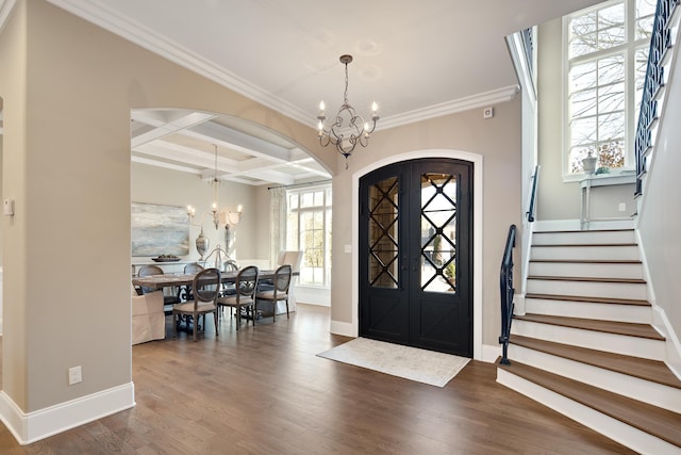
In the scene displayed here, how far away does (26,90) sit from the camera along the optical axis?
7.59 ft

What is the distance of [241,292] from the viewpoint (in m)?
5.60

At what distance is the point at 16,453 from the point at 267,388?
66.3 inches

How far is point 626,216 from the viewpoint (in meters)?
5.29

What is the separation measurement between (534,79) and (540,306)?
3.59 metres

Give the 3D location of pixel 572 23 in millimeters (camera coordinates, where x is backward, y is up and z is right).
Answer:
(-6023, 3500, 4004)

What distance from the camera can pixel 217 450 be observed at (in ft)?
7.28

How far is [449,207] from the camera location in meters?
4.30

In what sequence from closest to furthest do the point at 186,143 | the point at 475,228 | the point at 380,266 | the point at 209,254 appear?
the point at 475,228
the point at 380,266
the point at 186,143
the point at 209,254

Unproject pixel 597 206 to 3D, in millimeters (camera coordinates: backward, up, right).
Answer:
(-5500, 335, 4041)

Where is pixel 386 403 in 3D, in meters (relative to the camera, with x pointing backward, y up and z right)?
(-2.90, -1.46, 0.38)

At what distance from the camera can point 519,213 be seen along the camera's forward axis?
150 inches

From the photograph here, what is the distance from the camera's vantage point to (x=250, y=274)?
5.66 metres

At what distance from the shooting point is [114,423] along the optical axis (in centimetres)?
254

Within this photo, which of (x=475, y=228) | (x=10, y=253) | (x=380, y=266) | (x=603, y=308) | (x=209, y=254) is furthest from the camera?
(x=209, y=254)

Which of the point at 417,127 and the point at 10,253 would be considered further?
the point at 417,127

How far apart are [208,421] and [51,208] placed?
1.87 metres

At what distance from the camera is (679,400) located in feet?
7.54

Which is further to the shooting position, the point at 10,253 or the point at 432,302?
the point at 432,302

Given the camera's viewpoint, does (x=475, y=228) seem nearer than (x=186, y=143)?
Yes

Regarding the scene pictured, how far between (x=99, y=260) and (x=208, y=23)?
1.99 m

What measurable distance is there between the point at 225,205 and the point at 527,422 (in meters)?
7.72

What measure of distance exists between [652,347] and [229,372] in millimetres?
3744
